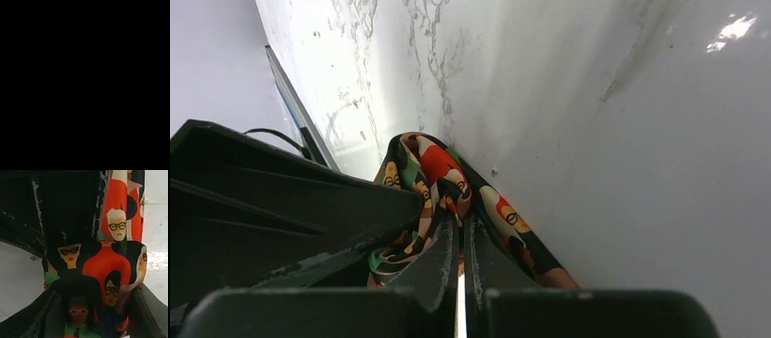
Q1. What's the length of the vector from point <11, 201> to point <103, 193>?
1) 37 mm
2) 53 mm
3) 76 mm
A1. 1)

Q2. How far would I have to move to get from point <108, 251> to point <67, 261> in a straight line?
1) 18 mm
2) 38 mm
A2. 1)

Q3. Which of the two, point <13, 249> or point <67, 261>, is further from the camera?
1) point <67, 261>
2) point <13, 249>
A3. 2)

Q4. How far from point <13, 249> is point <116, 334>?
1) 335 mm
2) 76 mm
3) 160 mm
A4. 2)

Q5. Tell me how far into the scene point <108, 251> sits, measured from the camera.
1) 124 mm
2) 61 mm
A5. 1)

